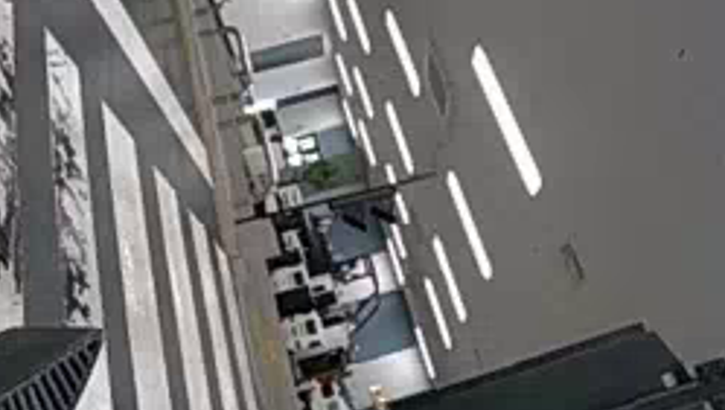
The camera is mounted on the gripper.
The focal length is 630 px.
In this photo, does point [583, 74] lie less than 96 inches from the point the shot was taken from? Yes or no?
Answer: No
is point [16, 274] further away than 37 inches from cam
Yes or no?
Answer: Yes
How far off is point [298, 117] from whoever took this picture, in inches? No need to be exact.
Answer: 325 inches
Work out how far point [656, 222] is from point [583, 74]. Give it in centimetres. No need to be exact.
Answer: 90 centimetres
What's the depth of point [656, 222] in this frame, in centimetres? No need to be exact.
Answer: 327 centimetres
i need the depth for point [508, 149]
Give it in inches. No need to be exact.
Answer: 206 inches
